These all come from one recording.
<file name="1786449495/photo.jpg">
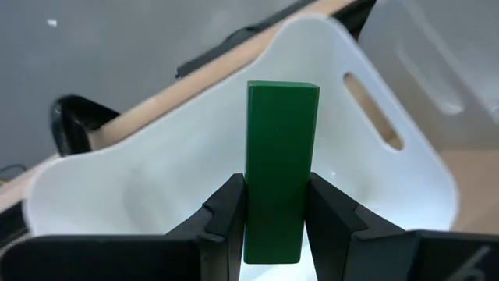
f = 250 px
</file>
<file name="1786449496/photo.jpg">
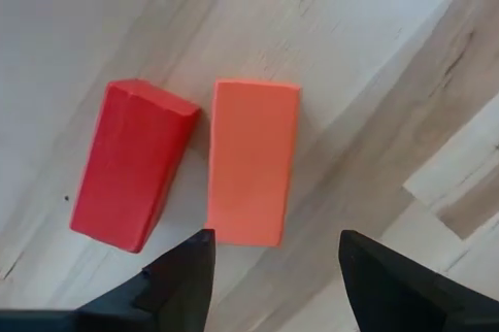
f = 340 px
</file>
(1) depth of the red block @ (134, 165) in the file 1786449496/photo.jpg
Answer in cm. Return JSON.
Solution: {"answer_cm": 11.5}
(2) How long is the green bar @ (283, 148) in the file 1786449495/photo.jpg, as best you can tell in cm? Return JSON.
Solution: {"answer_cm": 7.0}
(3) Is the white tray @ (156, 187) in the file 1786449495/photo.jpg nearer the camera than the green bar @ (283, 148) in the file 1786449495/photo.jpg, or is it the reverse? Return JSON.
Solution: {"answer": "green bar"}
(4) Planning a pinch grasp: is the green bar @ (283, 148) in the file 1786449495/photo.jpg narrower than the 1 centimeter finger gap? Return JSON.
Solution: {"answer": false}
